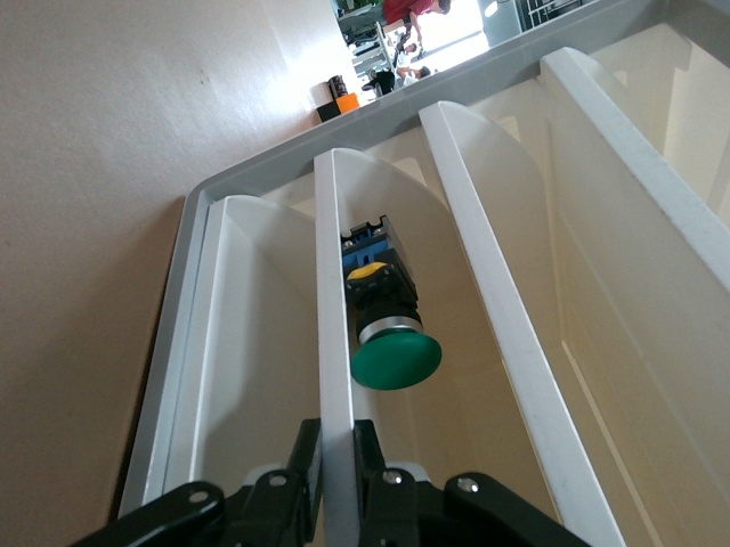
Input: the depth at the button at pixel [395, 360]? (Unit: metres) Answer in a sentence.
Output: The button at pixel [395, 360] sits about 0.174 m away.
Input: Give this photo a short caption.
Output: Green push button in a divided tray
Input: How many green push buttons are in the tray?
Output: There is one.
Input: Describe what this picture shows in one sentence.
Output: A black gripper reaches over a pale divided tray in which a green push button with a black and blue body lies in one of the compartments, with a person in red in the background.
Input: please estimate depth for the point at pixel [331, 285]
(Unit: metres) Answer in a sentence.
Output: The camera is 0.187 m from the point at pixel [331, 285].
